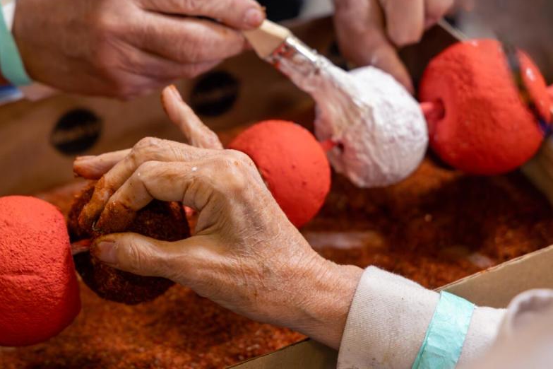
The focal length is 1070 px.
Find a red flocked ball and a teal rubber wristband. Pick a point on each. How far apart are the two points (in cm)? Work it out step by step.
Red flocked ball: pixel (16, 271), depth ~ 50.3 cm
Teal rubber wristband: pixel (4, 32), depth ~ 62.1 cm
Difference across the image ~ 12.7 cm
Depth difference = 62.1 - 50.3 = 11.8 cm
Distance = sqrt(difference across the image**2 + depth difference**2) = sqrt(12.7**2 + 11.8**2) = 17.3 cm
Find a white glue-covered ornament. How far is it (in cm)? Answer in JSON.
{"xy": [364, 121], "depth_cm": 60.7}
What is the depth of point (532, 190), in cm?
68.2
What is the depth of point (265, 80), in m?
0.743
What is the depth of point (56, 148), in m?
0.695
